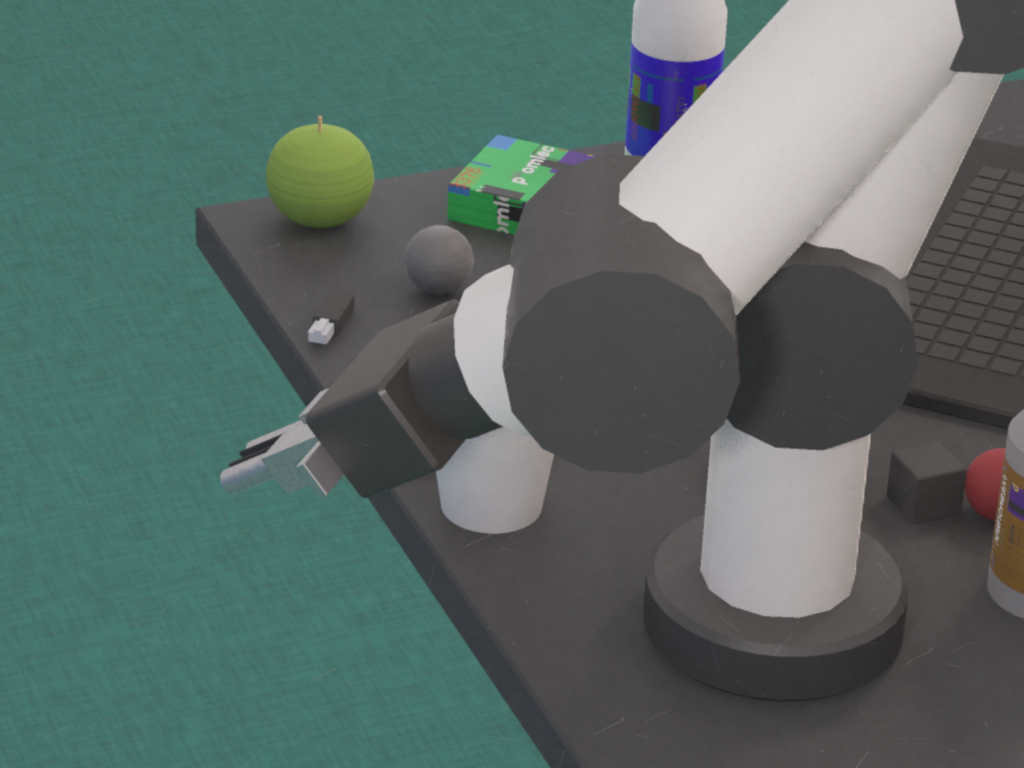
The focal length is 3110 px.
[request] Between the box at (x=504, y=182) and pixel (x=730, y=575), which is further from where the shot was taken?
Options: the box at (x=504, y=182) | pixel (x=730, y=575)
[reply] the box at (x=504, y=182)
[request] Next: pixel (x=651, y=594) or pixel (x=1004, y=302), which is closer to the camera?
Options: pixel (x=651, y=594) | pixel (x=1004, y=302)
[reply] pixel (x=651, y=594)
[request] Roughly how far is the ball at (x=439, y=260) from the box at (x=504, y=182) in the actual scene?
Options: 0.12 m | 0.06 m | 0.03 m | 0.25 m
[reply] 0.12 m
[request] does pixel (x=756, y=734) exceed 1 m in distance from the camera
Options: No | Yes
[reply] Yes
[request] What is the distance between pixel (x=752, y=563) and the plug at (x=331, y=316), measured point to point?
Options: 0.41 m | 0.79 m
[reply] 0.41 m
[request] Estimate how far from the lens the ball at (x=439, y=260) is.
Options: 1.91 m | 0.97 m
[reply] 1.91 m
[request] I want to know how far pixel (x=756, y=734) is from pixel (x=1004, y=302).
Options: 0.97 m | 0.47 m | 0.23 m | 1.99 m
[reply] 0.47 m
